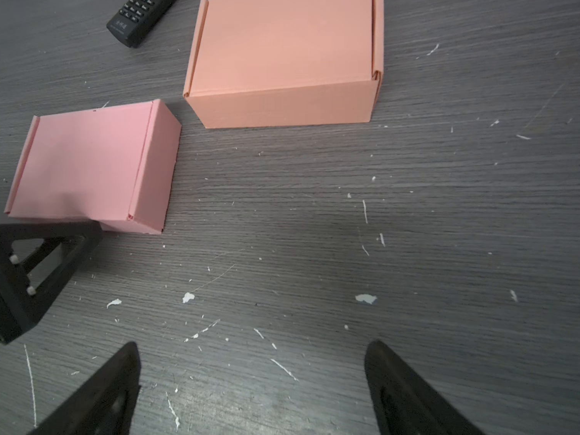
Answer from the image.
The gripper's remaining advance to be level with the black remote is 29.5 centimetres.
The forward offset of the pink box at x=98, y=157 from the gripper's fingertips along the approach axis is 16.2 centimetres.
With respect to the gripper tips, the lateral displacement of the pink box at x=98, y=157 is 13.6 centimetres left.
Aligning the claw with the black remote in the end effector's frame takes 13.8 centimetres left and 13.1 centimetres up.
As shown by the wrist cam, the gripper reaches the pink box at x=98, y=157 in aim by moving up.
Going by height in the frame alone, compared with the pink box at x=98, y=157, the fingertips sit lower.
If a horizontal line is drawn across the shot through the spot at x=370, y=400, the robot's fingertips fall above it.
